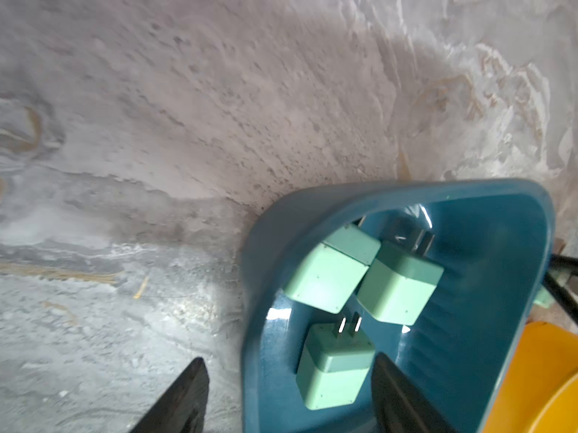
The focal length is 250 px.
Looking at the gripper, is the blue tray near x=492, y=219 off to its left or its right? Format: JSON

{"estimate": "right"}

Quick check: fingertips to the blue tray, along the approach axis, how far? Measure in centimeters. Format: JSON

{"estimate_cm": 6}

I'd like to know the vertical offset, gripper frame, from my fingers' line to the blue tray. Measure in centimeters. Format: JSON Positive means up.

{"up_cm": 3}

